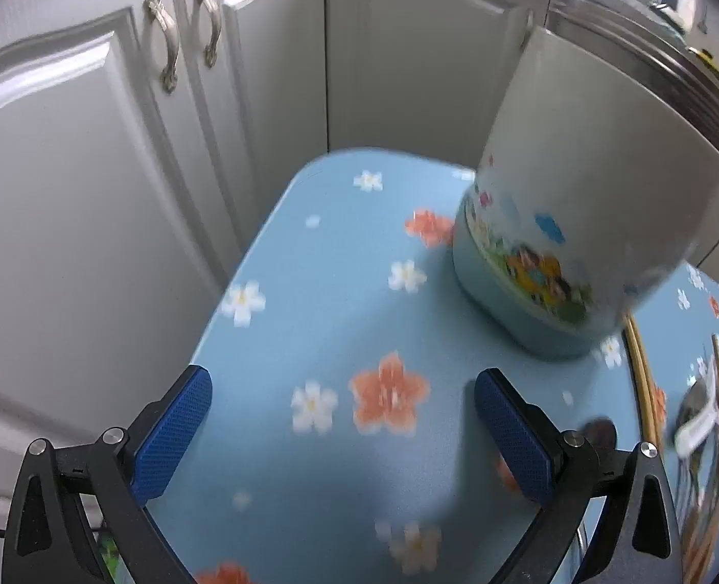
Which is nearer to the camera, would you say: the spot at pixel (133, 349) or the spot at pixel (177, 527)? The spot at pixel (177, 527).
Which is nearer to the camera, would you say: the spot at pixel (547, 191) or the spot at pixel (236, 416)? The spot at pixel (547, 191).
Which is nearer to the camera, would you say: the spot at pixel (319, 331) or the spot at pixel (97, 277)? The spot at pixel (319, 331).
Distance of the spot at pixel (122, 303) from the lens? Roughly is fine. Maybe 25cm.
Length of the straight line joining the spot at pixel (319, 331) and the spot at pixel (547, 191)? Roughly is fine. Around 10cm, point to point.
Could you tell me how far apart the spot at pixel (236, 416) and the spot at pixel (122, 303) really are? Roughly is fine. I get 24cm.
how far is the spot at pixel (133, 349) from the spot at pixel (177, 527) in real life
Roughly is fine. About 26cm apart.
